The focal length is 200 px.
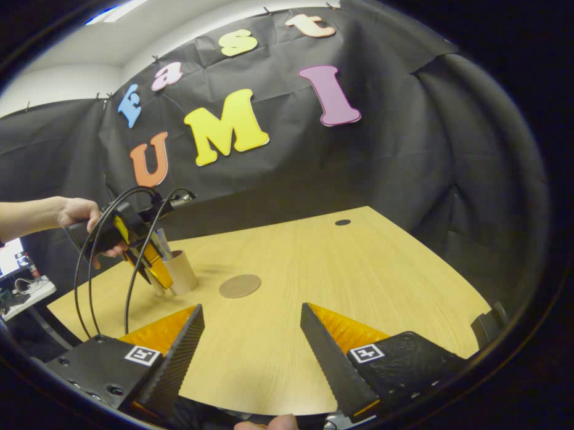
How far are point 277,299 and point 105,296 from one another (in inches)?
22.02

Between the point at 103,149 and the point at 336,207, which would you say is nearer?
the point at 336,207

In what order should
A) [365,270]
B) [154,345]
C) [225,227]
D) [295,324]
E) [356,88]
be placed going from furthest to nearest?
1. [225,227]
2. [356,88]
3. [365,270]
4. [295,324]
5. [154,345]

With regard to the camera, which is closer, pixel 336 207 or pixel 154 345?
pixel 154 345

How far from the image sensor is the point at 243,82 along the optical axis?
0.667m

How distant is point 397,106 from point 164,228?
123.1 centimetres

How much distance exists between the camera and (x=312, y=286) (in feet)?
1.057

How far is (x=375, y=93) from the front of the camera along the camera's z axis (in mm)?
567

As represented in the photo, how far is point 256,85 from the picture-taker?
65.7 cm

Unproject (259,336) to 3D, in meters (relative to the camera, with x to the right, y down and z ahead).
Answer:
(-0.029, 0.186, 0.219)

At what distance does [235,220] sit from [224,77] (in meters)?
0.778

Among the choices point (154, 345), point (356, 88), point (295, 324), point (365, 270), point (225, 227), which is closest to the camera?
point (154, 345)

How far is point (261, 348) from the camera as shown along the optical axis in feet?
0.642

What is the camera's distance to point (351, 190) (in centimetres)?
71.3

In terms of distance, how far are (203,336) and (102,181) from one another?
1394 millimetres

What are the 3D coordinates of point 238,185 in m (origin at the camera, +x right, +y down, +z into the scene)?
(-0.190, -0.136, 0.760)

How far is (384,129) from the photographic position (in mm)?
610

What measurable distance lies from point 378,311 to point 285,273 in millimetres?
208

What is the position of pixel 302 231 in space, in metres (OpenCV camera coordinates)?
(0.050, 0.058, 0.621)

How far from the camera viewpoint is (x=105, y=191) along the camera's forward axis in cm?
90.3

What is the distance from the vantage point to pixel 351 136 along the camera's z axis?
0.644m

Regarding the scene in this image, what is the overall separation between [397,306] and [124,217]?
1.431 ft

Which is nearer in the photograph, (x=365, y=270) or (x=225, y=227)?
(x=365, y=270)
